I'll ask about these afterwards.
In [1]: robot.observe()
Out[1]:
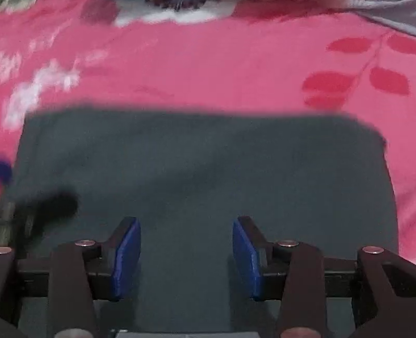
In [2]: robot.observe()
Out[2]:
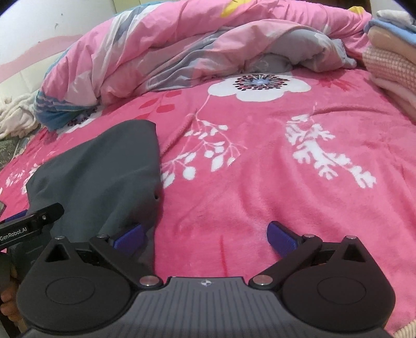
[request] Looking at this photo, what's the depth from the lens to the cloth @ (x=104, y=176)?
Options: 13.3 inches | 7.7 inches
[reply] 7.7 inches
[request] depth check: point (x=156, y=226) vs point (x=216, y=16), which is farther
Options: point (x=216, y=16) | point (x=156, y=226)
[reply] point (x=216, y=16)
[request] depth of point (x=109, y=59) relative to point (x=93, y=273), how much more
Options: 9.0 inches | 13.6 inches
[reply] 13.6 inches
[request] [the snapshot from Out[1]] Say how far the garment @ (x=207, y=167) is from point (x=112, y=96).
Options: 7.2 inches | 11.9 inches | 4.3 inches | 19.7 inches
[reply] 7.2 inches
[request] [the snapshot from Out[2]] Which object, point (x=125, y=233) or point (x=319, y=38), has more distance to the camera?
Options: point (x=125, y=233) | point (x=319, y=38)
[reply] point (x=319, y=38)
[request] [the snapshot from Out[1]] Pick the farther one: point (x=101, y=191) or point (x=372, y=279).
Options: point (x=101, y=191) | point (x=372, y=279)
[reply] point (x=101, y=191)
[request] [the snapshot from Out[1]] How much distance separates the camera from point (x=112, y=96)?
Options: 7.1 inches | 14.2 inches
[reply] 14.2 inches
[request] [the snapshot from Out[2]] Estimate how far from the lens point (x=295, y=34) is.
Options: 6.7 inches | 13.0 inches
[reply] 13.0 inches
